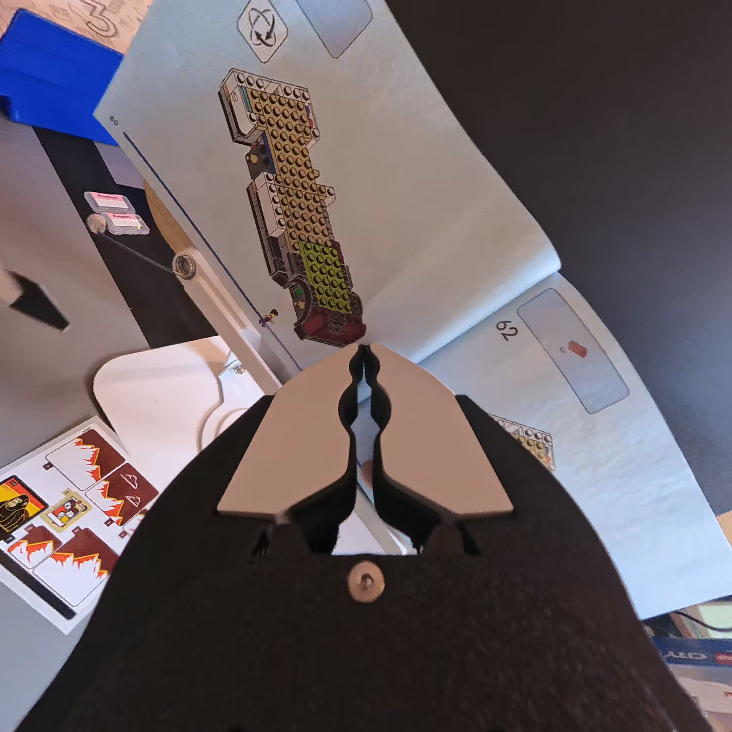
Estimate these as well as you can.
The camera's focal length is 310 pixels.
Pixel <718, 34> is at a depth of 10 cm.
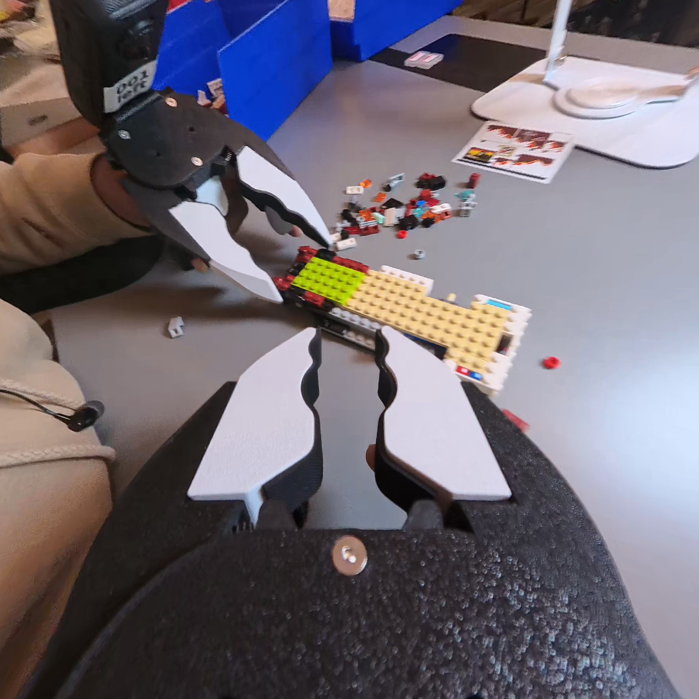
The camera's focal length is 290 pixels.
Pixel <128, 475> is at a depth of 20 cm.
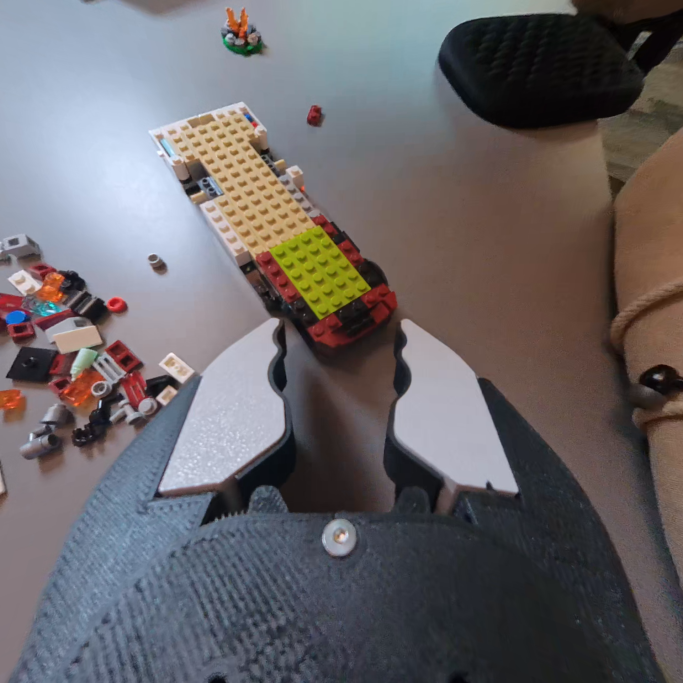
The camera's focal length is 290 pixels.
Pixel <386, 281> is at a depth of 16 cm.
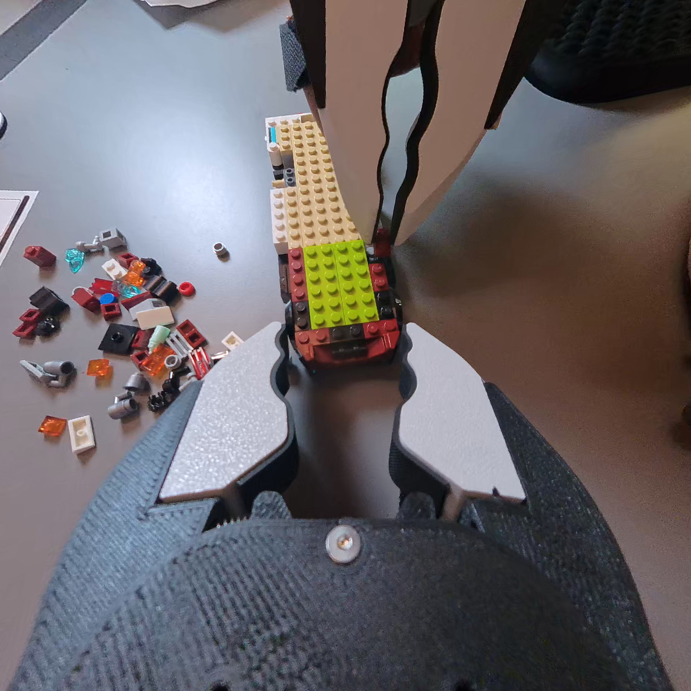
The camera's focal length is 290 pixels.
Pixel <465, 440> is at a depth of 7 cm.
